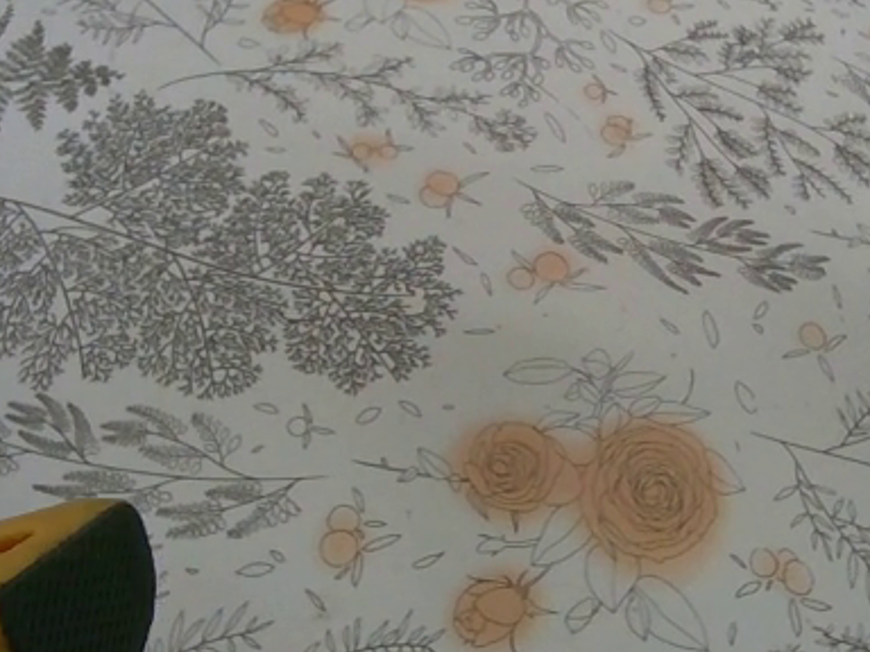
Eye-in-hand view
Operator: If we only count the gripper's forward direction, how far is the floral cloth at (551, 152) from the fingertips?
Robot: Around 22.9 centimetres forward.
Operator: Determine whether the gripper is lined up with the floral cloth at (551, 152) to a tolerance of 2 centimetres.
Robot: Nope
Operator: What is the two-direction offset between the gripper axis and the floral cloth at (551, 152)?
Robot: The gripper should go 0.7 centimetres left and 4.8 centimetres down.
